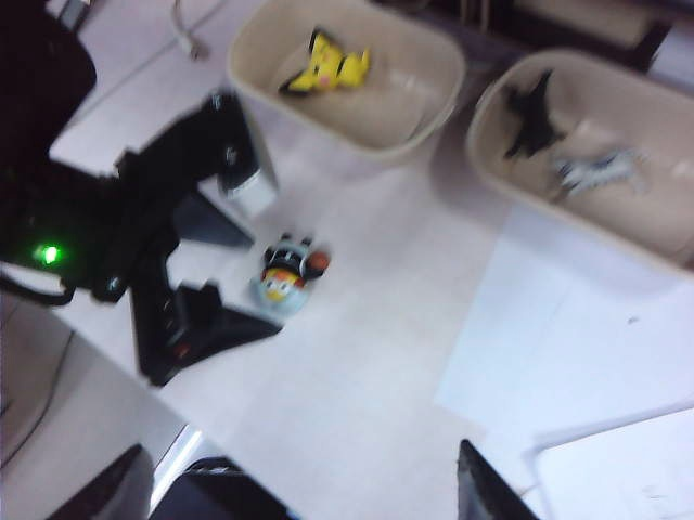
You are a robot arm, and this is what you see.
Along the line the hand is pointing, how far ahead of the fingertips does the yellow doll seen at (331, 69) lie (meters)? Approximately 0.359 m
